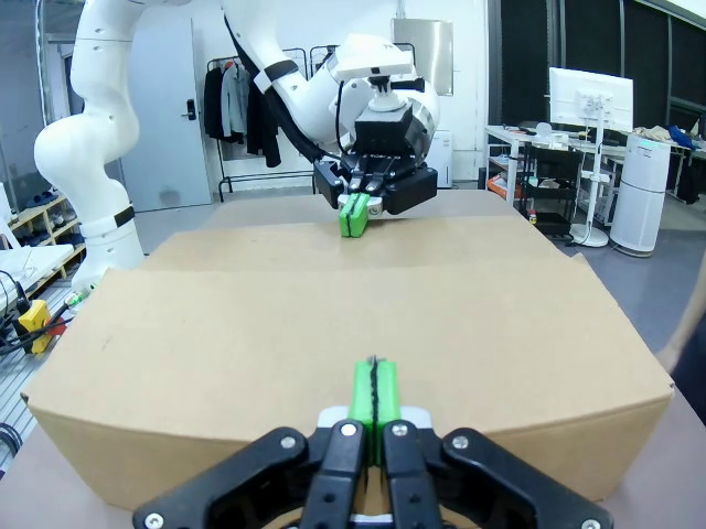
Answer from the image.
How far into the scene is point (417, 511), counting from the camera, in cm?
7.8 cm

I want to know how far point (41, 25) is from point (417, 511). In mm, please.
4238 mm

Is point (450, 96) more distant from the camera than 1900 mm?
yes

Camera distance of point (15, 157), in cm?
238.8 cm

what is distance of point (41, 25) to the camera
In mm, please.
2317 mm

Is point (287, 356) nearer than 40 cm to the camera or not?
yes

